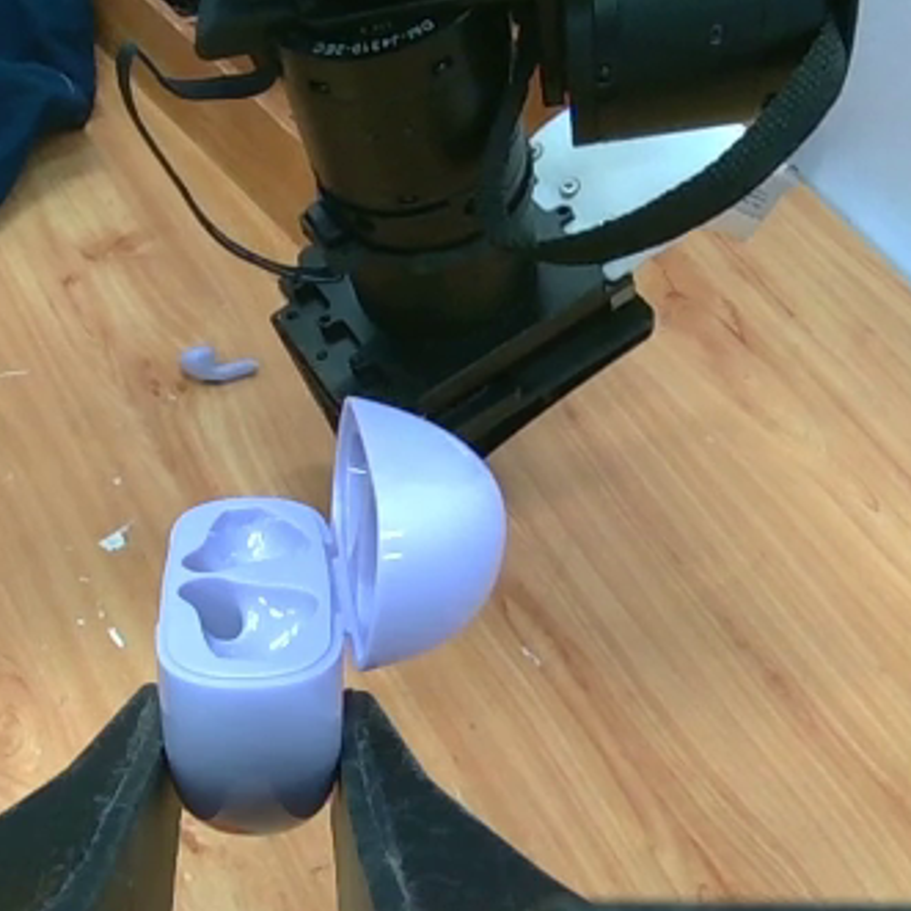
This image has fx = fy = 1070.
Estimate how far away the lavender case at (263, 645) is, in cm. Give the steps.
Real size ≈ 4.7 cm
Opposite edges: (168, 764), (439, 428)
Size in the image = √((439 − 168)² + (764 − 428)²) = 432 px
Distance = focal length × real size ÷ size in the image = 1070 × 4.7 ÷ 432 = 11.6 cm
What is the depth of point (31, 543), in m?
0.39
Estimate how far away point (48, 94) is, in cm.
48.8
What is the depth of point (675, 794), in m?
0.38
